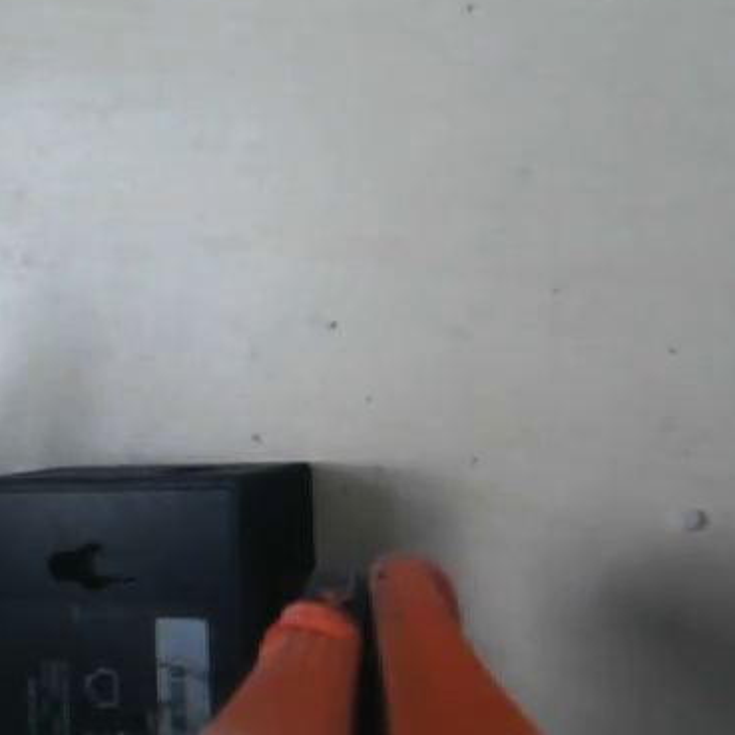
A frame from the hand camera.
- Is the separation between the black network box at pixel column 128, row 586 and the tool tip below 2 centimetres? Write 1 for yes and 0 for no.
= 0
